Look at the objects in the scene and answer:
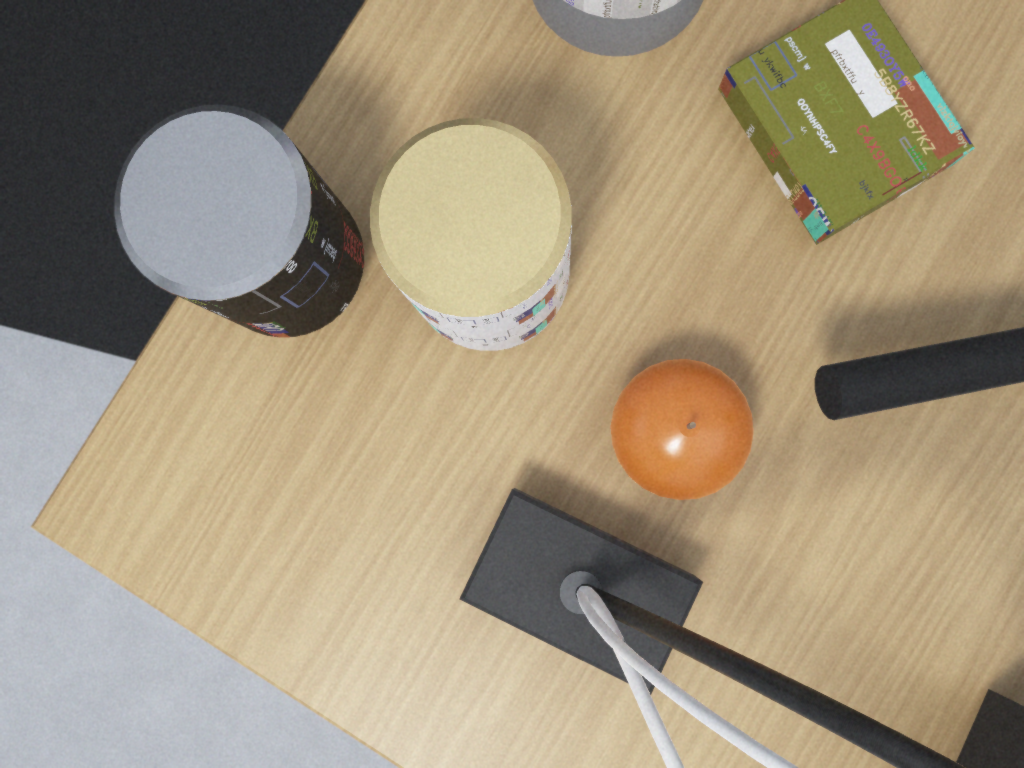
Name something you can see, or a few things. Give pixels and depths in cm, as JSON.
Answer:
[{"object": "box", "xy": [843, 116], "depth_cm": 44.3}]

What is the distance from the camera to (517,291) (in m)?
0.359

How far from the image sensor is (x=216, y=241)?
0.365 m

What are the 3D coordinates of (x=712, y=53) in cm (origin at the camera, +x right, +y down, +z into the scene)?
(9.5, -15.7, 47.5)

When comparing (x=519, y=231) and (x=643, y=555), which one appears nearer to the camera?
(x=519, y=231)

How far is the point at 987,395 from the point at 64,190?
0.832 metres

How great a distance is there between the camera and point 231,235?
14.37 inches

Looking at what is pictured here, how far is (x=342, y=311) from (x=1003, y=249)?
0.306 metres

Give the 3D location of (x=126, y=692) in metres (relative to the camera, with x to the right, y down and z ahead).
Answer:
(-0.524, 0.419, 1.361)

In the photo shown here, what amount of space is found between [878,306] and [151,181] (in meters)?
0.318

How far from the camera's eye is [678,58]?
1.562 ft

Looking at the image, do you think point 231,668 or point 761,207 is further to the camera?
point 231,668

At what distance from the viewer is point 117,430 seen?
1.552ft

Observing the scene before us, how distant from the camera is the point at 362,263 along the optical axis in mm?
466

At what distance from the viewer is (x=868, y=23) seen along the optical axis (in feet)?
1.465

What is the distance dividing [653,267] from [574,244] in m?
0.038

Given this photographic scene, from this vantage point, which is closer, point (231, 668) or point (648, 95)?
point (648, 95)

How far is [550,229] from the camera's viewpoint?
36.0 cm
